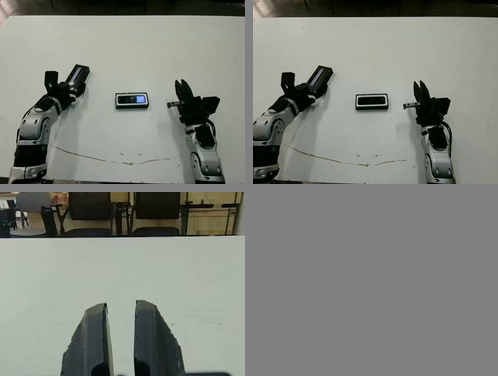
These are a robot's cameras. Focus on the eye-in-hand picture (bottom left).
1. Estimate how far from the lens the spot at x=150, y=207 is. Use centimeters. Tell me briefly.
In camera coordinates, the spot at x=150, y=207 has a depth of 248.9 centimeters.
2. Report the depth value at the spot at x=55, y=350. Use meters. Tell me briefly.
The spot at x=55, y=350 lies at roughly 0.206 meters from the camera.
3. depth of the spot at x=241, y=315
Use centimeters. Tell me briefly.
The z-distance from the camera to the spot at x=241, y=315 is 25.5 centimeters.
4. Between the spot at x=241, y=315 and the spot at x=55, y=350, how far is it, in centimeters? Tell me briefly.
Measured in 3D, the distance from the spot at x=55, y=350 to the spot at x=241, y=315 is 18.5 centimeters.
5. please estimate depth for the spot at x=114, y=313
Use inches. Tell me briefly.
The spot at x=114, y=313 has a depth from the camera of 10.5 inches.
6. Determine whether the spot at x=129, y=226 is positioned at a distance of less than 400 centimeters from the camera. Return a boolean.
True
